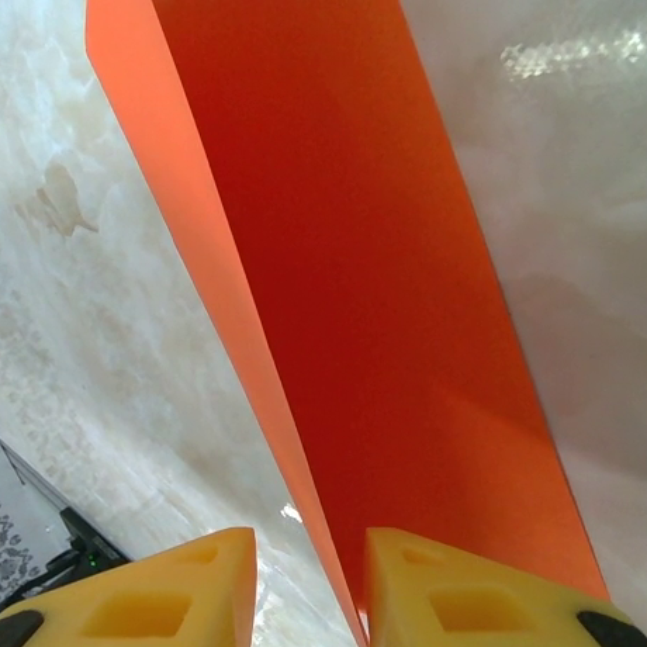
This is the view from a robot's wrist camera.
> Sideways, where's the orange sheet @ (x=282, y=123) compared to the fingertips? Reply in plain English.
That's 0.5 centimetres left.
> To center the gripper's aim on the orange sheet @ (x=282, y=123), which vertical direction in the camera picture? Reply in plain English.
Direction: up.
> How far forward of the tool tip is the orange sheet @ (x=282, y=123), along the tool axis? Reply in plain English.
Still 2.2 centimetres.
